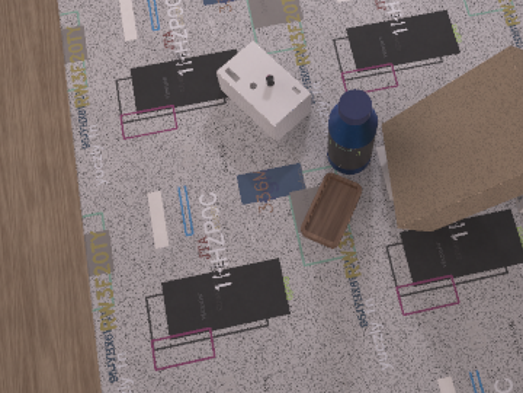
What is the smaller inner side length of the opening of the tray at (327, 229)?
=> Around 34 millimeters.
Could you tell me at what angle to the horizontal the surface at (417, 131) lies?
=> Around 54°.
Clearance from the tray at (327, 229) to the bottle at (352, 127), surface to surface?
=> Around 7 millimeters.
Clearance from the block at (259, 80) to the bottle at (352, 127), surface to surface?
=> Around 40 millimeters.
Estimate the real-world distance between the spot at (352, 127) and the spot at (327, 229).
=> Around 121 millimeters.
